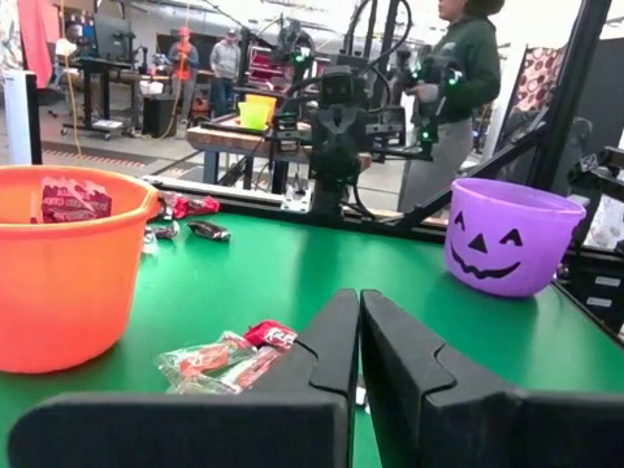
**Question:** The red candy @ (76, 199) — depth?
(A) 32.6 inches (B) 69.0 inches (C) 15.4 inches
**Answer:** (C)

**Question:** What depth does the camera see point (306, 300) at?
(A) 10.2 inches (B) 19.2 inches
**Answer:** (B)

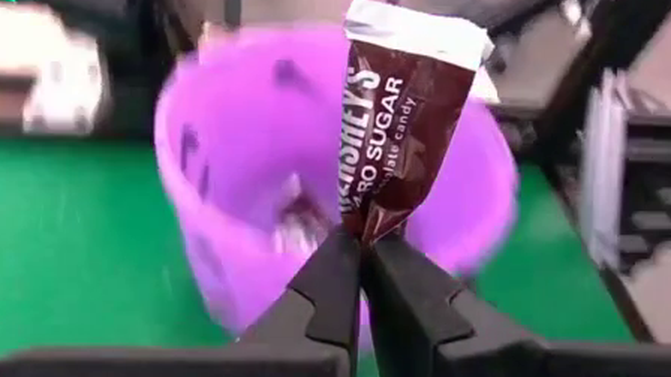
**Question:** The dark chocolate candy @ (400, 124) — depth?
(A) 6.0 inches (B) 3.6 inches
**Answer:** (B)

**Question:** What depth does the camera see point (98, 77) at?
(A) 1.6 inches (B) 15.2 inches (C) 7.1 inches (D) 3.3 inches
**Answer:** (B)

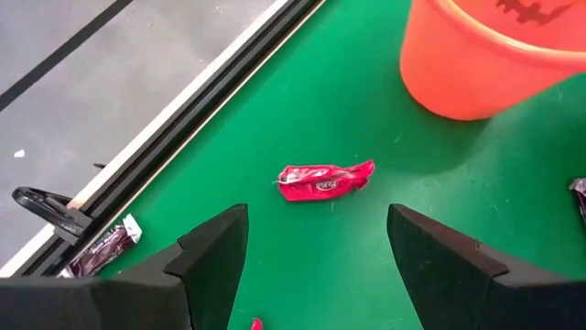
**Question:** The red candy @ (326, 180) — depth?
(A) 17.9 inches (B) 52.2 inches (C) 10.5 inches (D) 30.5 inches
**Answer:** (C)

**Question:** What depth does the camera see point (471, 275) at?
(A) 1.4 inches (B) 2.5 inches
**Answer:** (B)

